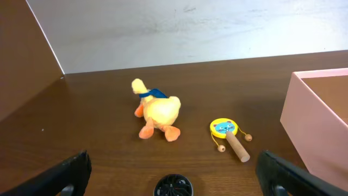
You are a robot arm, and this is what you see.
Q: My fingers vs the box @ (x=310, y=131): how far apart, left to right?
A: right: 186 mm
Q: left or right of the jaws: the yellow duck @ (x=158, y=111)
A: left
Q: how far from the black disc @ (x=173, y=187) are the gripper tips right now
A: 162 mm
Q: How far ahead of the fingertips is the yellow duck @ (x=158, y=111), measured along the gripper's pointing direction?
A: 218 mm
